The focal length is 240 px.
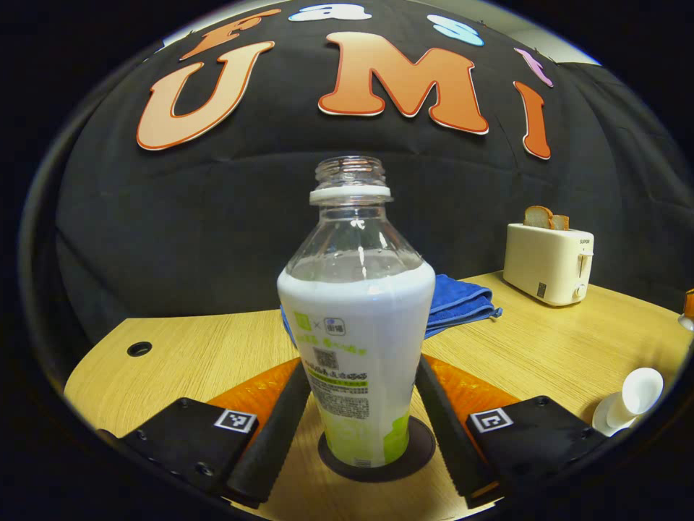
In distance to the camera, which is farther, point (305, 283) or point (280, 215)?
point (280, 215)

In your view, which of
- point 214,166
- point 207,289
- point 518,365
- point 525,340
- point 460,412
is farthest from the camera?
point 207,289

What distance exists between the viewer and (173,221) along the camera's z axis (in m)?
0.321

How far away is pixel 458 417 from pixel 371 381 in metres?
0.044

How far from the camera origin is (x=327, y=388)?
0.094 metres

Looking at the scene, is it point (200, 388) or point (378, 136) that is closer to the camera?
point (200, 388)

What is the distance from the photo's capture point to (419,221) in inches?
17.06

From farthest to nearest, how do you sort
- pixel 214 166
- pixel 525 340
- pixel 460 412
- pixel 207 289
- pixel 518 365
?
pixel 207 289, pixel 214 166, pixel 525 340, pixel 518 365, pixel 460 412

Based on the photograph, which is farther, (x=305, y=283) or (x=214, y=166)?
(x=214, y=166)

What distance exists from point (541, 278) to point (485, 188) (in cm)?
24.7

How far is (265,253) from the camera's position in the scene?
1.262 ft

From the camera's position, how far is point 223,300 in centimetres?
38.9

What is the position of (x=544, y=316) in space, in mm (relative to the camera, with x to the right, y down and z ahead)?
(337, 108, 277)

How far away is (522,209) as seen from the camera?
44.4 centimetres

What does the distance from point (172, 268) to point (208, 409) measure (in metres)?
0.391

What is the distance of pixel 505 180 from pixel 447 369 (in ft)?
1.686

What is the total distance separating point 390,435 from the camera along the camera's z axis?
10.6cm

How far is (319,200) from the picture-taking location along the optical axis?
0.301 feet

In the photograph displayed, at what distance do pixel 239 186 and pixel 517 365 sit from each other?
485 mm

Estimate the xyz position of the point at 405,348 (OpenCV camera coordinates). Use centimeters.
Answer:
(2.4, 4.2, 8.8)

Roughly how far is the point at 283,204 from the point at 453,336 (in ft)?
1.136

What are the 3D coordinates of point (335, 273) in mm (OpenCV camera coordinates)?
(-4, 5, 80)

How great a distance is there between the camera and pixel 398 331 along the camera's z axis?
8.1 centimetres
